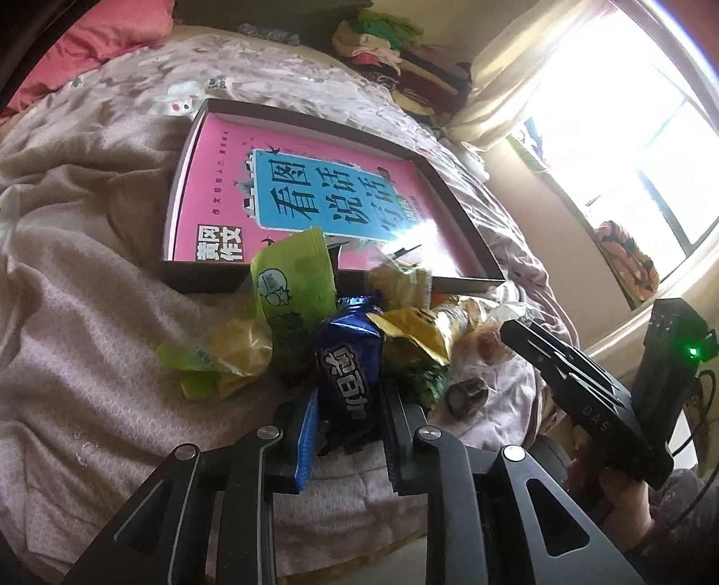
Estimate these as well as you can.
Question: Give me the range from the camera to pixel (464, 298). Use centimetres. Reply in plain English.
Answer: Along the camera's viewing axis, pixel (464, 298) is 21.8 cm out.

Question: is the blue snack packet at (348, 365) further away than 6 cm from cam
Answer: Yep

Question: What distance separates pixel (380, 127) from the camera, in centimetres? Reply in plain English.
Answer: Pixel (380, 127) sits 49.1 cm from the camera.

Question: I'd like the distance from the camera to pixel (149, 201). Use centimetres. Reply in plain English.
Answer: From where the picture was taken, pixel (149, 201) is about 14.0 cm away.

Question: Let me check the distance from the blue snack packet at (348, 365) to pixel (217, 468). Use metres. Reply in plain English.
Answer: The real-world distance between the blue snack packet at (348, 365) and pixel (217, 468) is approximately 0.059 m.

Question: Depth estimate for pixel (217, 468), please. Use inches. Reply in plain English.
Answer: Measured from the camera, pixel (217, 468) is 2.4 in away.

